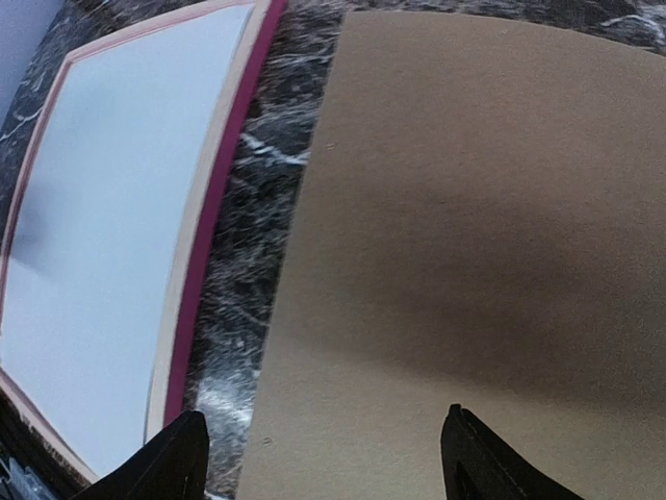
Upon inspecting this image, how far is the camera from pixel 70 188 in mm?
298

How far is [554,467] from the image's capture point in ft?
0.454

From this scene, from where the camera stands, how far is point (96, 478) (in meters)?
0.212

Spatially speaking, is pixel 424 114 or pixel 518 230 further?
pixel 424 114

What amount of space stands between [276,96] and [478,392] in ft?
0.729

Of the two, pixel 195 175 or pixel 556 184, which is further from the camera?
pixel 195 175

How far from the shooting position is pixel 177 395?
0.688 feet

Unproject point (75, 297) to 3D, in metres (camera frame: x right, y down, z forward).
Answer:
(-0.218, 0.041, 0.259)

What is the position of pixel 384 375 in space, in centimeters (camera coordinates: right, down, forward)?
(3.2, 6.6, 17.8)

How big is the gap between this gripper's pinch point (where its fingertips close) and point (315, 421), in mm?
101

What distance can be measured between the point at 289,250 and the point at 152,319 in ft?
0.381

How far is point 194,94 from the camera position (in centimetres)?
25.6

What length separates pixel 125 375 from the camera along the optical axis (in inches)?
8.74

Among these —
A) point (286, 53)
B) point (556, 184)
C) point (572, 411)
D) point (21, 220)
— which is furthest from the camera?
point (21, 220)

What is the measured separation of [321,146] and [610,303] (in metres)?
0.189

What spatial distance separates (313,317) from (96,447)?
220 mm

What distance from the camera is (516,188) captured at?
0.171 m

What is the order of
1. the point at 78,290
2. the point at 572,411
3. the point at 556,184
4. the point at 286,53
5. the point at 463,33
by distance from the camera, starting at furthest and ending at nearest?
the point at 78,290 > the point at 286,53 > the point at 463,33 > the point at 556,184 > the point at 572,411

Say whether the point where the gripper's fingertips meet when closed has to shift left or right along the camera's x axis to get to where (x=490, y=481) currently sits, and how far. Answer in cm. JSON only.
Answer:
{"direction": "right", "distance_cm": 3.7}

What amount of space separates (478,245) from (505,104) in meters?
0.087

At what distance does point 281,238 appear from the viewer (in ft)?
0.692

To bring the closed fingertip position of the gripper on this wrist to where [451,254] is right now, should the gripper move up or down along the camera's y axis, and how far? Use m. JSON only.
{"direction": "up", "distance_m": 0.050}

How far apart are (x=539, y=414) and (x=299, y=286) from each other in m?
0.150

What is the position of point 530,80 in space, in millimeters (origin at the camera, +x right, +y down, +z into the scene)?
(126, -103, 176)

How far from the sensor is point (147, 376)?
0.710ft

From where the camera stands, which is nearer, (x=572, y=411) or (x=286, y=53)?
(x=572, y=411)

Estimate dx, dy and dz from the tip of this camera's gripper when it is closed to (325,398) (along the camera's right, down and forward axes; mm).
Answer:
(0, 29, 92)
